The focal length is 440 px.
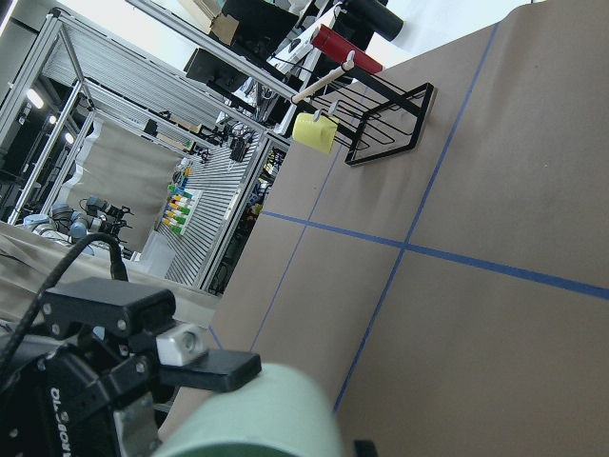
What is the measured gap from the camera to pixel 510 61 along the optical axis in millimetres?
648

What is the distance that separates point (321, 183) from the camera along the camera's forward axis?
108.7 cm

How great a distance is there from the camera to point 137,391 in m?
0.198

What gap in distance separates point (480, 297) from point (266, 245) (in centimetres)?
79.6

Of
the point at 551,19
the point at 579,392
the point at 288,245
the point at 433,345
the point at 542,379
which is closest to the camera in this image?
the point at 579,392

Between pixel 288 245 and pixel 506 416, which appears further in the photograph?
pixel 288 245

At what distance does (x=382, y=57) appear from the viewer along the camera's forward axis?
1.354 metres

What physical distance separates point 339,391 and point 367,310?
5.24 inches

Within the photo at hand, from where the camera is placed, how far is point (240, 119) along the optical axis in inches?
77.49

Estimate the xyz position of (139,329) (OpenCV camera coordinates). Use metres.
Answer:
(-0.069, 0.043, 0.184)

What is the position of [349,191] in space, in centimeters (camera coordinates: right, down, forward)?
(9.6, -7.4, 93.4)

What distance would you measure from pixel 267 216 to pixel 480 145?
2.650 ft

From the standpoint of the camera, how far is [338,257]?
33.94 inches

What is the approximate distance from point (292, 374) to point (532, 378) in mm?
348

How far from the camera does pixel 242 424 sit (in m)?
0.137

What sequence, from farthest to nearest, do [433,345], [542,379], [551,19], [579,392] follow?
[551,19] > [433,345] > [542,379] > [579,392]

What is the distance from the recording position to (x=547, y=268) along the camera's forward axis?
46.0 cm

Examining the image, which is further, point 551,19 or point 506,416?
point 551,19

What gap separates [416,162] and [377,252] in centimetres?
17.0

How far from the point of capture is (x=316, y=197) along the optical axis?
108.1cm

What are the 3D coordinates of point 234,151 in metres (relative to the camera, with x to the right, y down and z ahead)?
(-0.351, -0.375, 2.197)

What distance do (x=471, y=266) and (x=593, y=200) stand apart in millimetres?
157

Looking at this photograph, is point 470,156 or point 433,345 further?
point 470,156
